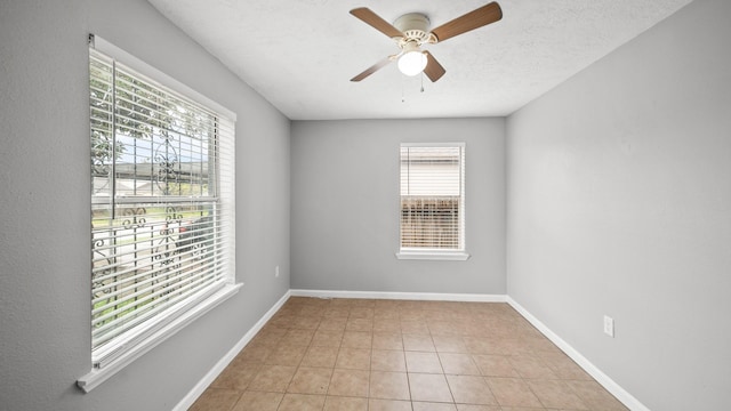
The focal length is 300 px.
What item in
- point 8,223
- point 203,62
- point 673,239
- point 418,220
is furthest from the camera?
point 418,220

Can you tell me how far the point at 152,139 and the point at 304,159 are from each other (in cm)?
241

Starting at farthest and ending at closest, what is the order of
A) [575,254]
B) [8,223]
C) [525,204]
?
[525,204] > [575,254] > [8,223]

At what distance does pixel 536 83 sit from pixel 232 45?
8.53 ft

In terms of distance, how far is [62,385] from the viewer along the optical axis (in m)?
1.18

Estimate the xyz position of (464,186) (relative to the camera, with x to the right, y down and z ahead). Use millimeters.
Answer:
(1299, -248, 3906)

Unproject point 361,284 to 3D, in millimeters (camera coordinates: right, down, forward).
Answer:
(-54, 1075, 4023)

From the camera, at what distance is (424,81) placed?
2.72 meters

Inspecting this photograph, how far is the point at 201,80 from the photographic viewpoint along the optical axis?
82.4 inches

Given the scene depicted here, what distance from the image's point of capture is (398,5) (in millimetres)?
1629

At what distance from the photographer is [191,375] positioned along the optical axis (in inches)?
78.3

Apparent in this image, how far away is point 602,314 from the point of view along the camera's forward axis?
7.35ft

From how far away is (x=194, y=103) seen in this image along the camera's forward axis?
6.66 ft

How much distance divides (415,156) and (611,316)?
2.60 meters

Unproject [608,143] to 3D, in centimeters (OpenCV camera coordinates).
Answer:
(178, -46, 218)

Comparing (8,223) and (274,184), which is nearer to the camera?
(8,223)

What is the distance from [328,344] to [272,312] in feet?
3.14

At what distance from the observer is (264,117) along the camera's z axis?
10.3 feet

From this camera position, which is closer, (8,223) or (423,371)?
(8,223)

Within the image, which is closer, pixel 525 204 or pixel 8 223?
pixel 8 223

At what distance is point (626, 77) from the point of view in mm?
2006

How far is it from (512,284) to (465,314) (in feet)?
2.53

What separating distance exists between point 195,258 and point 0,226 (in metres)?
1.17
